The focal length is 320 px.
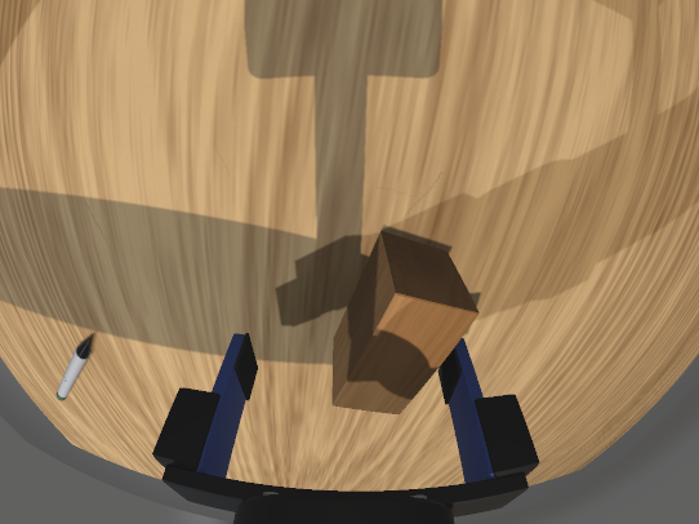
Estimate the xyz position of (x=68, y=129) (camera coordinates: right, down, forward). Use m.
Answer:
(-0.116, -0.053, 0.086)

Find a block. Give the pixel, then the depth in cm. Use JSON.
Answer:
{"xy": [399, 325], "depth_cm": 9.1}

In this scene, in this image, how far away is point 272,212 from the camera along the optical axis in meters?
0.11

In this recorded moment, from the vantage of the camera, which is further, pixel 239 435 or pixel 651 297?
pixel 239 435

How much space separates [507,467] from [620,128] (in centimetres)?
13.6

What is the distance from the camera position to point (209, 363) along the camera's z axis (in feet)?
0.52

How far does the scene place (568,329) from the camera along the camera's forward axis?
0.503ft

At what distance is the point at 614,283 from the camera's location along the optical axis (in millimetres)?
137

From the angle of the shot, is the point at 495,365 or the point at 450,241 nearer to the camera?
the point at 450,241

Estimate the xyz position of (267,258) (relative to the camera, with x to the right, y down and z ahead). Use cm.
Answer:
(-3.2, -0.1, 12.2)

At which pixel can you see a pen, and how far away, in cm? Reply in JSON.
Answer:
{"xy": [74, 369], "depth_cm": 15.5}

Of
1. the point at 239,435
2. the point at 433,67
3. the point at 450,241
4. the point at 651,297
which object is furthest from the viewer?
the point at 239,435

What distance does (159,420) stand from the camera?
7.87 inches

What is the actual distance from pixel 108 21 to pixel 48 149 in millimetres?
64

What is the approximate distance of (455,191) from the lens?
109mm

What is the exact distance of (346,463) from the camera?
0.23 metres

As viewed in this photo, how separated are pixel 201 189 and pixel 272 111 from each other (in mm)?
39

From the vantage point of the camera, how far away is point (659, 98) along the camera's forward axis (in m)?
0.08

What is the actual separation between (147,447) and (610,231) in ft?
1.33
